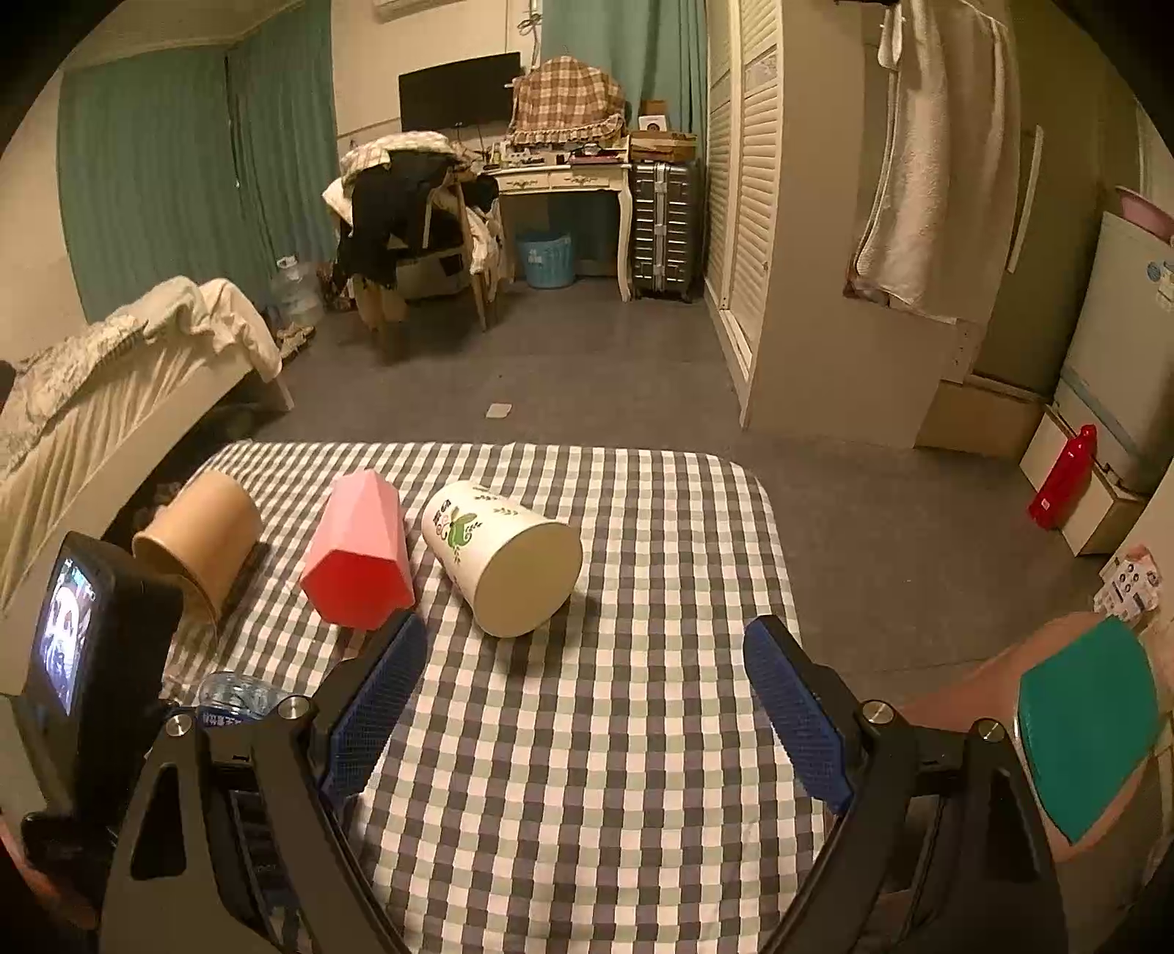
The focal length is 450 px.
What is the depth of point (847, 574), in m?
0.87
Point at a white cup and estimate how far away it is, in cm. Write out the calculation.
Pixel: (515, 564)
Opposite edges: (453, 580), (550, 519)
Apparent span = √((550 - 453)² + (580 - 519)²) = 115 px
Real span ≈ 5.9 cm
Depth = focal length · real span / apparent span = 450 · 5.9 / 115 = 23.1 cm
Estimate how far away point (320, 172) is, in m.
2.09
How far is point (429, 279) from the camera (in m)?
2.08
